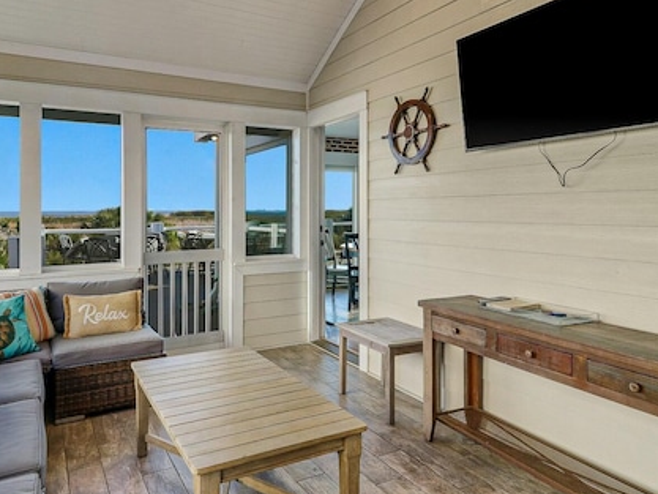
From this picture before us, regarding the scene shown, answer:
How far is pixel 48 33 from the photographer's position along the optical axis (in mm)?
3599

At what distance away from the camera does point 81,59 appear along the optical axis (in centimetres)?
384

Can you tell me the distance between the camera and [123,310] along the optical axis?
3538mm

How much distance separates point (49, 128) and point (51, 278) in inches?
48.2

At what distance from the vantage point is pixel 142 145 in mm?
4182

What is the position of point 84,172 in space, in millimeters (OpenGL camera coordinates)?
(-2073, 627, -3969)

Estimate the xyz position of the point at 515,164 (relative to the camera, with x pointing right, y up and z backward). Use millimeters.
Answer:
(1035, 461, -2850)

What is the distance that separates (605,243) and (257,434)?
183 centimetres

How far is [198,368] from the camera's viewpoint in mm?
2556

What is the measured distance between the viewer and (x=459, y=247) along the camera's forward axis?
3231 millimetres

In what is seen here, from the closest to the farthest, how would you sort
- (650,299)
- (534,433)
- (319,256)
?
(650,299), (534,433), (319,256)

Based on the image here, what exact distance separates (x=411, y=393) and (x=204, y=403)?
6.54 ft

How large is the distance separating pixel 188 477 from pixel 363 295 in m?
2.20

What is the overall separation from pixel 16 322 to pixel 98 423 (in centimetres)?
85

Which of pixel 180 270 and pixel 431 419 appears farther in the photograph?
pixel 180 270

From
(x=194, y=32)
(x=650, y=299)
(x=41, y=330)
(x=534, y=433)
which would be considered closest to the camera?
(x=650, y=299)

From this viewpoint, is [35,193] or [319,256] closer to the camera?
[35,193]

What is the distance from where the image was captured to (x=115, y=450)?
268cm

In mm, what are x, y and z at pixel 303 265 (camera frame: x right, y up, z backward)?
(-270, -191, -4924)

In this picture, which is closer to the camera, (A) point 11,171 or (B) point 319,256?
(A) point 11,171

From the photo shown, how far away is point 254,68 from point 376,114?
4.47ft

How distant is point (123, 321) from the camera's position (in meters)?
3.51

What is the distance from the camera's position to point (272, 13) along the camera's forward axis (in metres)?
4.04
